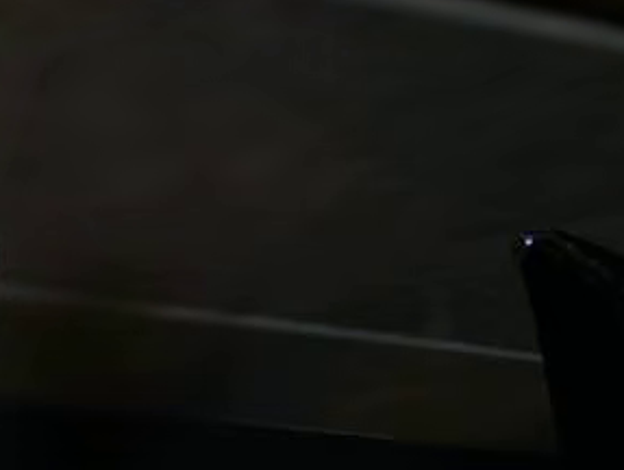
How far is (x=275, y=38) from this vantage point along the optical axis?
9.86 inches

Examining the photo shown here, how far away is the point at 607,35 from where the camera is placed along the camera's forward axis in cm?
24.9

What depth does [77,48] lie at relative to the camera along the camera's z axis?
0.831 ft

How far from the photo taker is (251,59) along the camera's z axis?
0.852ft

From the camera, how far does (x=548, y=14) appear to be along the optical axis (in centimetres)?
24.0
